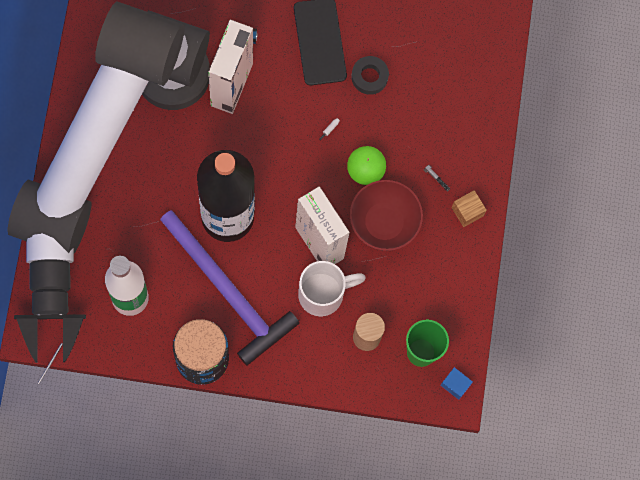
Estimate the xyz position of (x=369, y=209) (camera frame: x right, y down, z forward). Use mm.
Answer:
(82, -51, 2898)

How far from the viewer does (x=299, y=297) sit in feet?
9.313

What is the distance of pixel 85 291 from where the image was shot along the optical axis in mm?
2851

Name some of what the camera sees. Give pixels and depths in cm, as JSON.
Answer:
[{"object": "bottle", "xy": [126, 286], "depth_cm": 268.4}, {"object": "cup", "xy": [426, 342], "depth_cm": 284.7}]

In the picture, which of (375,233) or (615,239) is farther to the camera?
(615,239)

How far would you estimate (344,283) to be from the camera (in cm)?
278.5

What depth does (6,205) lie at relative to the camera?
125.02 inches

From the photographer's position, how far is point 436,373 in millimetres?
2839

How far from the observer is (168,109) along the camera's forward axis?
2.926 metres

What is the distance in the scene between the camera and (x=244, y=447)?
343.8 cm

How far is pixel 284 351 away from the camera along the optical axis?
9.313ft

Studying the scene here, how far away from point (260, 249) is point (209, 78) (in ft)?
0.976

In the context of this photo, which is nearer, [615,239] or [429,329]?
[429,329]

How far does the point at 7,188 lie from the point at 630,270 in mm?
1275

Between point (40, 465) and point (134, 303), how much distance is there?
2.546 feet

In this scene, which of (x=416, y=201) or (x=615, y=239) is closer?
(x=416, y=201)

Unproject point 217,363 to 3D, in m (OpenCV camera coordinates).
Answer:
(-0.159, 0.192, 2.707)

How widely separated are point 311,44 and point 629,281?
968 millimetres
